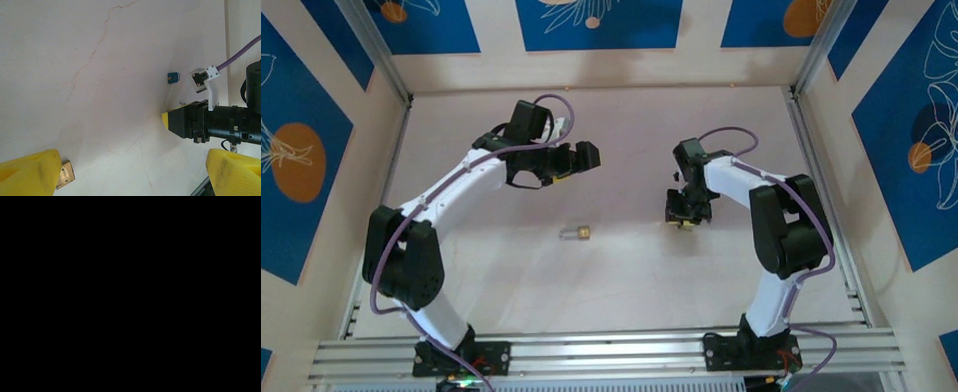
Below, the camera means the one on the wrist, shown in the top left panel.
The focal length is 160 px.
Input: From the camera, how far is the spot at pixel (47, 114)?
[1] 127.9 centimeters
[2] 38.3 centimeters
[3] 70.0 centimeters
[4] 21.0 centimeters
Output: [4] 21.0 centimeters
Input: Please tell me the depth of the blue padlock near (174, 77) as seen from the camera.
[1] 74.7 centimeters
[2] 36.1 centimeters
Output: [2] 36.1 centimeters
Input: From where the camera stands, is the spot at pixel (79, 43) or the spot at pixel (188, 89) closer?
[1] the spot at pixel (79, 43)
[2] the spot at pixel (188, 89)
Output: [1] the spot at pixel (79, 43)
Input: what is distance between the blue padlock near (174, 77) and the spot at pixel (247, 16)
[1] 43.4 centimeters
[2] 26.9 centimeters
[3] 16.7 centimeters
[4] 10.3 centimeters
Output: [1] 43.4 centimeters
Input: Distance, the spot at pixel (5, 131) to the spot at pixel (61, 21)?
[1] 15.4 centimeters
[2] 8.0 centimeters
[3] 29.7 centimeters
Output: [1] 15.4 centimeters
